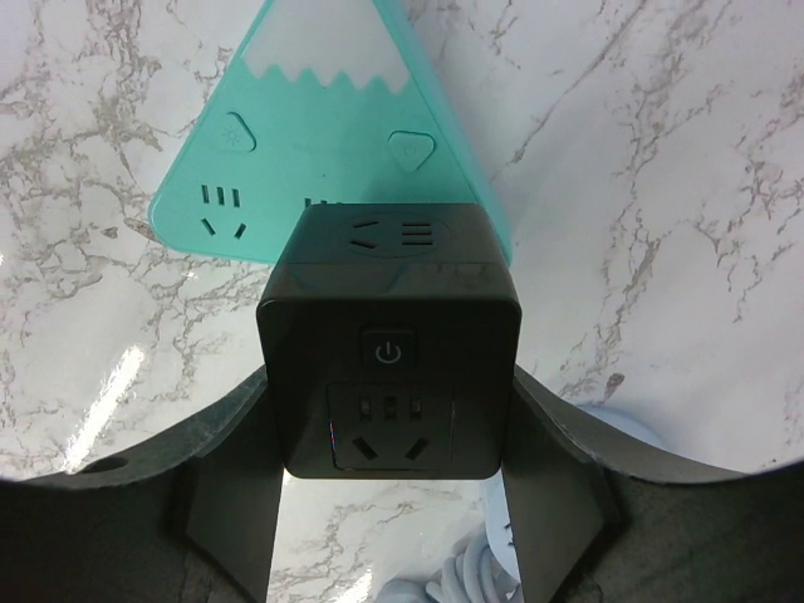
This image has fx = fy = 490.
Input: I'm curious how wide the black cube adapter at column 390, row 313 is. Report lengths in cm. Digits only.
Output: 5.7
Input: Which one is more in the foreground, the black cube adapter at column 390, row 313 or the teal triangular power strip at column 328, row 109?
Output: black cube adapter
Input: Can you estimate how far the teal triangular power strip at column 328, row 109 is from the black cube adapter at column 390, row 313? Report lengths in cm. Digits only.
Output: 10.1
